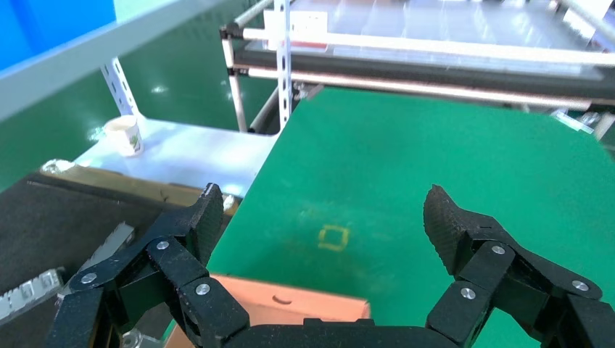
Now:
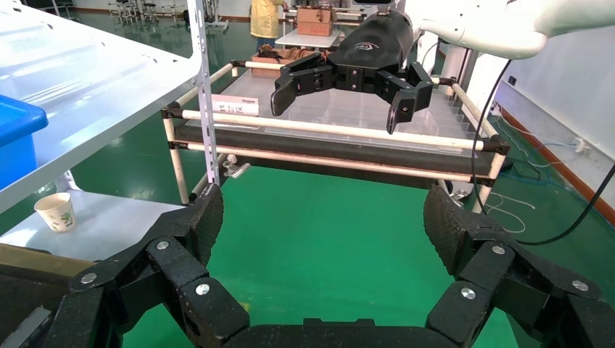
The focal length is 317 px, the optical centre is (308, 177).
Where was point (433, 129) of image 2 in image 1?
[537, 44]
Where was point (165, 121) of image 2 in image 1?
[224, 43]
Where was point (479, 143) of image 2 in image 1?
[614, 57]
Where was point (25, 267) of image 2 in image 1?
[102, 186]
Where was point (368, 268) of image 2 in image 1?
[482, 197]
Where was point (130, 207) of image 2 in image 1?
[195, 135]
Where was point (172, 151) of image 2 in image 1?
[231, 78]
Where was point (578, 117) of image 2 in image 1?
out of view
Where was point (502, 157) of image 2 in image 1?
out of view
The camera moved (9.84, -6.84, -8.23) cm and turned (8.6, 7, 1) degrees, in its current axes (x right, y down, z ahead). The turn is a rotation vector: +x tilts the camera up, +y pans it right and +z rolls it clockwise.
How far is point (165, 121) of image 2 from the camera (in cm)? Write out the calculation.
Match in image 1: (224, 43)
Lens distortion: small
Corrected for the turn = (224, 43) rotated by (-8.6, -7, -1) degrees = (184, 94)
Shift in y = 94 - 121 = -27 px
Pixels from centre = 94 - 177 = -83 px
Depth = (focal length × move down - pixels from centre × move ahead) / shift = (317 × (-6.84) - (-83) × (-8.23)) / (-27) = (-2168.28 - 683.09) / (-27) = -2851.37 / (-27) = 105.6 cm
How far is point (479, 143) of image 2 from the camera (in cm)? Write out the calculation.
Match in image 1: (614, 57)
Lens distortion: small
Corrected for the turn = (614, 57) rotated by (-8.6, -7, -1) degrees = (535, 113)
Shift in x = 535 - 479 = 56 px
Pixels from centre = 535 - 308 = 227 px
Depth = (focal length × move right - pixels from centre × move ahead) / shift = (317 × 9.84 - 227 × (-8.23)) / 56 = (3119.28 - (-1868.21)) / 56 = 4987.49 / 56 = 89.1 cm
